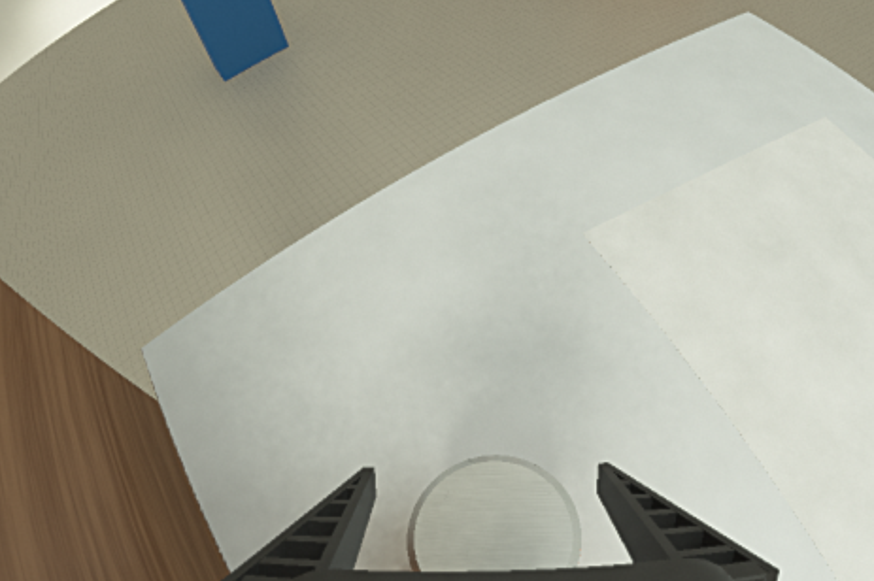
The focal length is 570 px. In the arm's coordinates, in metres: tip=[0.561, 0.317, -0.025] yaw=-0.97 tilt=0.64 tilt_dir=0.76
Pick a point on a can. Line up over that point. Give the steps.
Can: pixel (493, 519)
Where the gripper would land if it went straight down: (501, 523)
Offset right in the picture: about -0.003 m
Offset up in the picture: about 0.002 m
Picture right, in the arm's axes = (cos(yaw), sin(yaw)) = (cos(-0.97), sin(-0.97)) = (0.565, -0.825)
Picture up, in the arm's axes = (-sin(yaw), cos(yaw)) = (0.825, 0.565)
Move = offset right * picture right + offset up * picture up = -0.003 * (0.565, -0.825) + 0.002 * (0.825, 0.565) = (0.000, 0.004) m
Target = tip + move = (0.561, 0.317) + (0.000, 0.004) = (0.561, 0.321) m
Length of the move = sqrt(0.000^2 + 0.004^2) = 0.004 m
Lined up before moving (within 0.02 m)? 0.004 < 0.02, so yes
